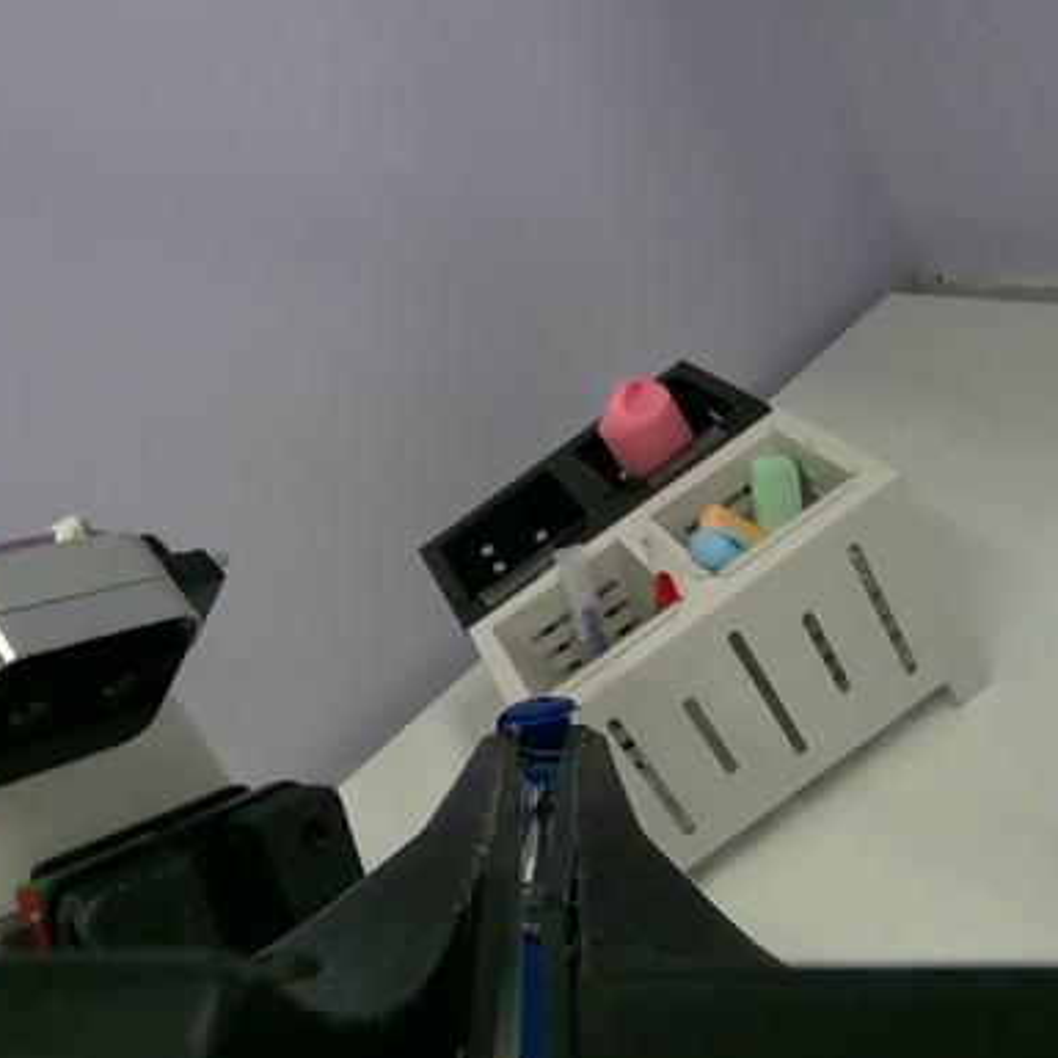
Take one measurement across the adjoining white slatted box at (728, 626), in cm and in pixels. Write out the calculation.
True span ≈ 14.8 cm
Edges: (644, 505), (827, 767)
Apparent span = √((827 − 644)² + (767 − 505)²) = 320 px
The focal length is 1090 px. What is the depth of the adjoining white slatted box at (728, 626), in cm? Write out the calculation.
Depth = focal length × true span / apparent span = 1090 × 14.8 / 320 = 50.4 cm
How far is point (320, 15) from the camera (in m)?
0.60
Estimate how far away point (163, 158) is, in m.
0.59
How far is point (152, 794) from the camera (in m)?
0.23
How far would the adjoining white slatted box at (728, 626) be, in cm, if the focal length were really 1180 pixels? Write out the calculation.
Depth = focal length × true span / apparent span = 1180 × 14.8 / 320 = 54.6 cm
